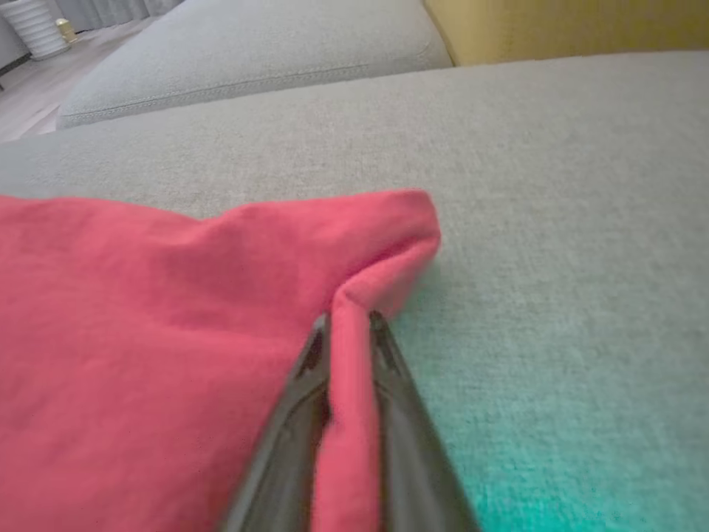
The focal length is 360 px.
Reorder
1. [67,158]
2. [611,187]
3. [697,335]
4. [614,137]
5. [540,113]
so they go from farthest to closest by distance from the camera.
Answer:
[67,158] > [540,113] > [614,137] > [611,187] > [697,335]

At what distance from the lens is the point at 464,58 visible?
18.42 inches

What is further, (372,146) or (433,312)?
(372,146)

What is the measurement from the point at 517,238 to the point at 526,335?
40mm

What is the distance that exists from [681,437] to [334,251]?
0.315 feet

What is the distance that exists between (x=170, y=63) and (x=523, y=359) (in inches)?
21.85

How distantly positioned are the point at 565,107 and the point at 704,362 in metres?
0.151

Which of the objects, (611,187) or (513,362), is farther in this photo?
(611,187)

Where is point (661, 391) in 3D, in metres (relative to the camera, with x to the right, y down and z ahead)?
(0.075, 0.031, 0.086)

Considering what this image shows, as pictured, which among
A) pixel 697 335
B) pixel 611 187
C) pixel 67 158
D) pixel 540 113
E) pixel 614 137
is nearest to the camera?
pixel 697 335

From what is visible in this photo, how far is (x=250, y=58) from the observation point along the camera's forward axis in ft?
1.505

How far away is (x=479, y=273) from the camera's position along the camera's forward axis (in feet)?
0.386

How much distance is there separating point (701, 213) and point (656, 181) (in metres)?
0.021

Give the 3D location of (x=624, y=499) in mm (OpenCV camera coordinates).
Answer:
(57, 49, 72)

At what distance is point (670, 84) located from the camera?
0.212m

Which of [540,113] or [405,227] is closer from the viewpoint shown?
[405,227]

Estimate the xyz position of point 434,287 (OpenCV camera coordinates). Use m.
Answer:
(0.025, 0.007, 0.116)

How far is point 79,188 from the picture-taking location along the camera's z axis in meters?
0.193

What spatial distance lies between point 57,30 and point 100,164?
353.1cm

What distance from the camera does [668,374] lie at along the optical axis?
0.291 ft

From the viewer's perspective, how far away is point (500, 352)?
0.098 m

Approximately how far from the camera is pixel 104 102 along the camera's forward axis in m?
0.470

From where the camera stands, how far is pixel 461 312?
108 mm
